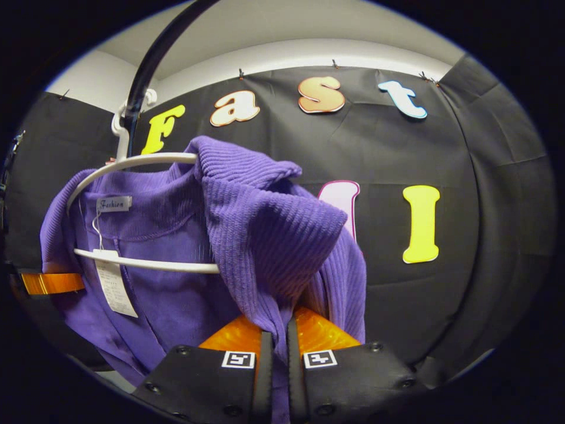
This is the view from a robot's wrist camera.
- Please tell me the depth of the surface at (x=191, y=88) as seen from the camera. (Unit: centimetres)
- I'd estimate 82.7 cm.
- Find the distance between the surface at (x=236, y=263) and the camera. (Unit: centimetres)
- 9.1 cm from the camera.
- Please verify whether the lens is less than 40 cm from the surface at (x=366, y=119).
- no
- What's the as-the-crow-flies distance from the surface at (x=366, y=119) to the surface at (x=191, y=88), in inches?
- approx 41.0 in
